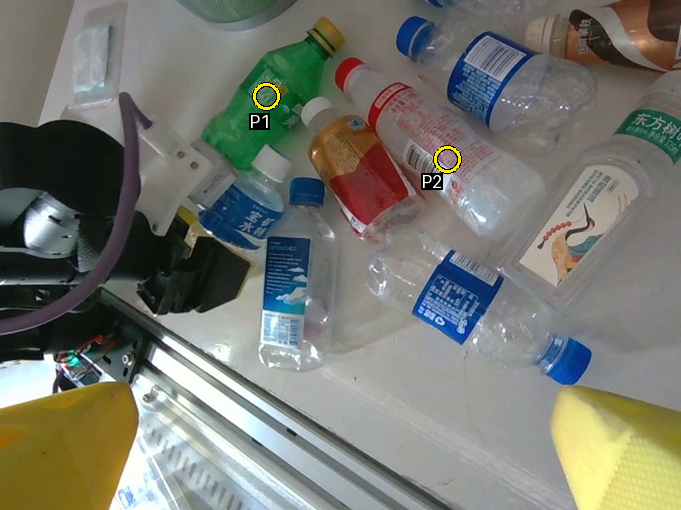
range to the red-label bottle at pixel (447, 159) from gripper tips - 23.2cm.
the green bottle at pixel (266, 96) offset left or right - 6.7cm left.
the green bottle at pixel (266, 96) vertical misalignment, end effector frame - 3.3cm up.
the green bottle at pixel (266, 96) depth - 36.3cm.
